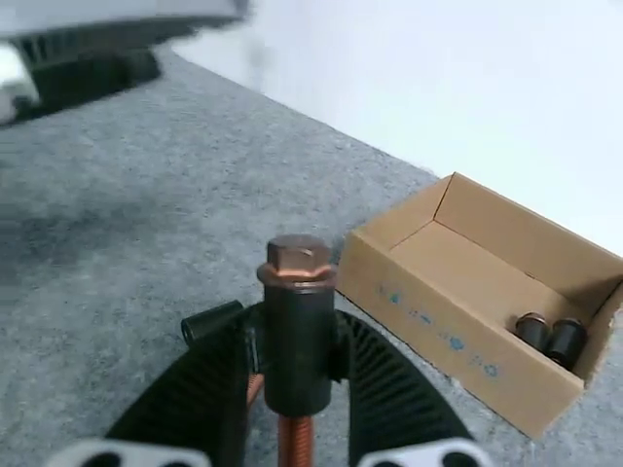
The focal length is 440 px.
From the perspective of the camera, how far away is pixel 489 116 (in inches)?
17.02

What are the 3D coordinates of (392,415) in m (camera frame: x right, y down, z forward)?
(0.014, 0.036, 0.086)

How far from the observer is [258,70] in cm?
57.6

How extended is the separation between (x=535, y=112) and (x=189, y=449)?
0.42m

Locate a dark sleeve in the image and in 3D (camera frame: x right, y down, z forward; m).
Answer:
[297,364], at (-0.007, 0.033, 0.111)

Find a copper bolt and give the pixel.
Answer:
[297, 261]

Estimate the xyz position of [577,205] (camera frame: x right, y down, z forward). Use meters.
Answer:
(0.241, -0.027, 0.418)

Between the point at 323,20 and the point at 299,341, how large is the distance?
0.47m

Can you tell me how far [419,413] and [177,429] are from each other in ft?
0.15

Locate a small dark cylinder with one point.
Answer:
[209, 321]

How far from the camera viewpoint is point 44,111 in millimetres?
141

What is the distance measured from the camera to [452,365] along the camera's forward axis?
0.26 m

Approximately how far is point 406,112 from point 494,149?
0.10 metres

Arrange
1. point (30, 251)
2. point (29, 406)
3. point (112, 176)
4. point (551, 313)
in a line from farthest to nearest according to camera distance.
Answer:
1. point (112, 176)
2. point (551, 313)
3. point (30, 251)
4. point (29, 406)

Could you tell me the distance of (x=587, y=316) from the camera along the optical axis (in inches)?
13.15

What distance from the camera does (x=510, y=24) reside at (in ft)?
1.28

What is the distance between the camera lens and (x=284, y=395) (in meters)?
0.11

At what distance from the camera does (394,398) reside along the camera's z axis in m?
0.09

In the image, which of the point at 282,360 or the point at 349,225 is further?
the point at 349,225
